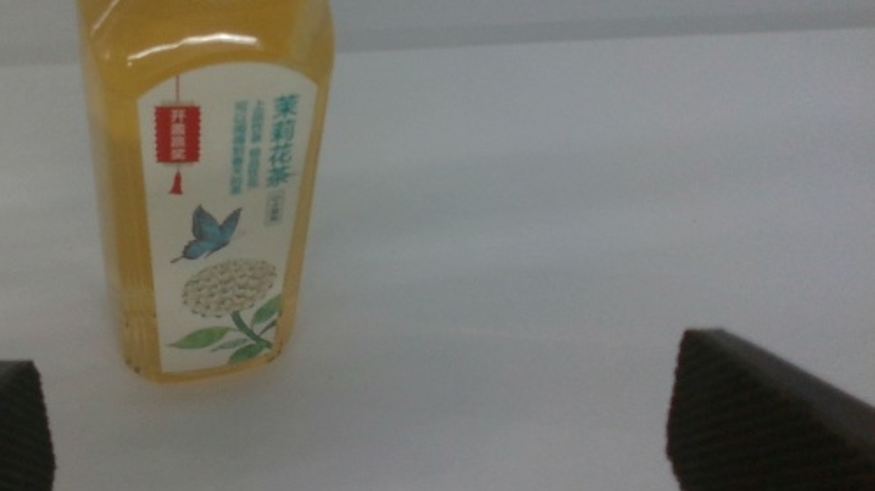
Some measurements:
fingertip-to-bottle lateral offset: 3.1 cm to the left.
